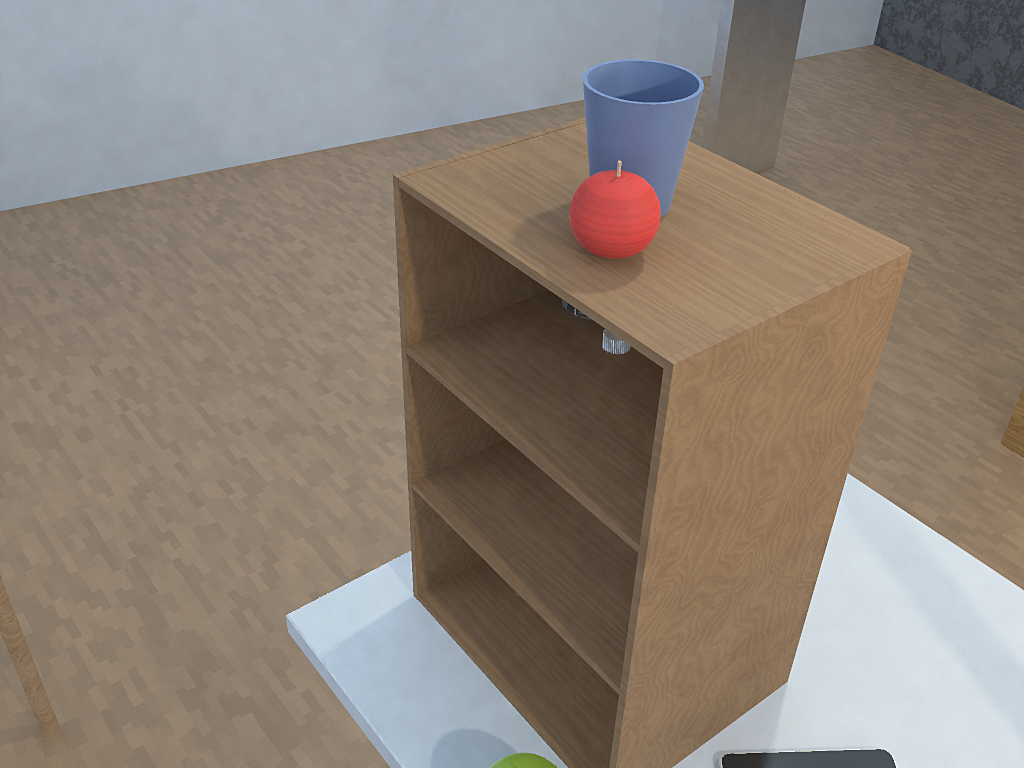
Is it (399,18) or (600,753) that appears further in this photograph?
(399,18)

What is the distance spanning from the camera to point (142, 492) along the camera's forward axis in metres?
2.161

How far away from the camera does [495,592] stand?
3.553 feet

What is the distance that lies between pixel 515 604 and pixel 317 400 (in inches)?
56.48

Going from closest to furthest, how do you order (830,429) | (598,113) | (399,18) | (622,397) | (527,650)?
(598,113) → (830,429) → (622,397) → (527,650) → (399,18)

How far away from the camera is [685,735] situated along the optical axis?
36.01 inches

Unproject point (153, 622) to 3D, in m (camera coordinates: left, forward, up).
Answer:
(0.646, 1.891, -0.430)

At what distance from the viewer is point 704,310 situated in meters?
0.659

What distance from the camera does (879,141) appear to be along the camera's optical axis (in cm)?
366.2

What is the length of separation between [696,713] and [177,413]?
174.0 centimetres

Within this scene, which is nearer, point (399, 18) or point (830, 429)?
point (830, 429)

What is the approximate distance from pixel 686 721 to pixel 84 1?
276.6 centimetres

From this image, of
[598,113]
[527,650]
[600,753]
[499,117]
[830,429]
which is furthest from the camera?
[499,117]

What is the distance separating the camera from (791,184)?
337.5 centimetres

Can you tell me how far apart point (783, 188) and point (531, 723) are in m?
0.523

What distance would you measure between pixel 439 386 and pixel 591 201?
1.032 ft

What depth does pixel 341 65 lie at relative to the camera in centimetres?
337.4

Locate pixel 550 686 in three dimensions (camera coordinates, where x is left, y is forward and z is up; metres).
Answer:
(-0.036, 0.991, -0.286)

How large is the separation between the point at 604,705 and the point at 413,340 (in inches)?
15.18

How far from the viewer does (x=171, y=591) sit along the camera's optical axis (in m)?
1.950

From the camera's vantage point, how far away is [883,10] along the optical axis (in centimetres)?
437.5

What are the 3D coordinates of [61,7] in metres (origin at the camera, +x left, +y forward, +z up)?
(1.242, 2.891, 1.038)
